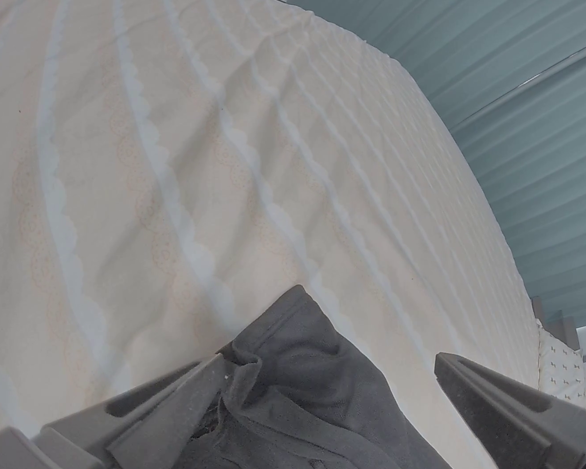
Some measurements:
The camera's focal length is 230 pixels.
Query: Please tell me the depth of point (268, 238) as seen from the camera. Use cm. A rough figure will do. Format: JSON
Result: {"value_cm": 18}
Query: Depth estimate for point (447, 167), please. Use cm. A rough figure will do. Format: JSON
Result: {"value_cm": 58}
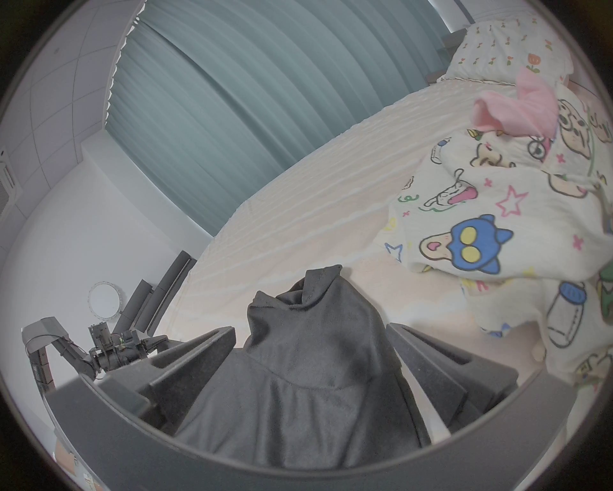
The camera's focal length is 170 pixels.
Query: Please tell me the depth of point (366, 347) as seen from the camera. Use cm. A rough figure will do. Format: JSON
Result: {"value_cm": 10}
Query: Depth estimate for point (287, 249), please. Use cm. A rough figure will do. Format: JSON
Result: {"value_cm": 30}
